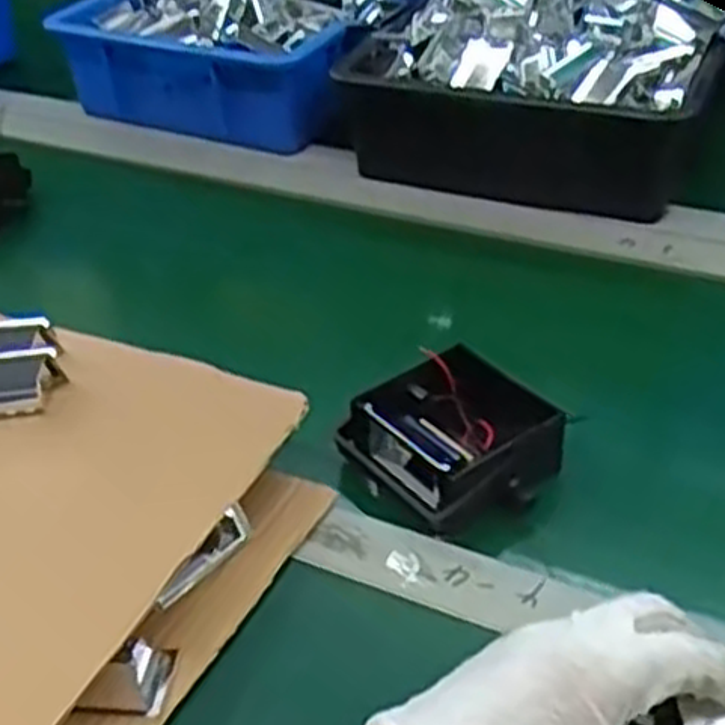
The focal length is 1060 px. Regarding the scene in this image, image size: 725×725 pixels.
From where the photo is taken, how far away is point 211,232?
1.029 metres

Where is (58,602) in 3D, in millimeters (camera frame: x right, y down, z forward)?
(-162, 128, 562)

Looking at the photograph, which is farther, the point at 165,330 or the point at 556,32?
the point at 165,330

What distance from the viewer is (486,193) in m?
0.837

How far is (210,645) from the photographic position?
1.587 ft

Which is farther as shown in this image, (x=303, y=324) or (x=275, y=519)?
(x=303, y=324)

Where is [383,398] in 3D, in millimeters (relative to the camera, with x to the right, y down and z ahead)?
(12, 20, 581)

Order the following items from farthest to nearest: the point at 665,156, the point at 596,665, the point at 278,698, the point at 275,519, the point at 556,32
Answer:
the point at 556,32
the point at 665,156
the point at 275,519
the point at 278,698
the point at 596,665

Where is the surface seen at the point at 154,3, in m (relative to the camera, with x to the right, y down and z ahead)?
(-0.203, -0.350, 1.026)

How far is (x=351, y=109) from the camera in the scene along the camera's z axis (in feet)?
2.721

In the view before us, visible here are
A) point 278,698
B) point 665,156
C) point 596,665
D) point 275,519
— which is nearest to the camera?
point 596,665

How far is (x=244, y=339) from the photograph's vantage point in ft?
3.700

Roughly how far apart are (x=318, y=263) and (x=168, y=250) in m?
0.164

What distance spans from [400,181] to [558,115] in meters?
0.149

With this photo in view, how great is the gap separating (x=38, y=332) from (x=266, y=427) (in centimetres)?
14.9

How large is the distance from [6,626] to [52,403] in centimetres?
12.3

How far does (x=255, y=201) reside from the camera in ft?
3.348

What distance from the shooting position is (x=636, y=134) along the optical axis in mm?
731

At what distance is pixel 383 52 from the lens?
860 mm

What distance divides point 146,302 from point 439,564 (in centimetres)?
60.2

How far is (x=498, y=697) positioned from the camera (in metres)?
0.342

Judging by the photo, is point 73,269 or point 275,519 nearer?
point 275,519

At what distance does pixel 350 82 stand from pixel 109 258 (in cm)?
31.4
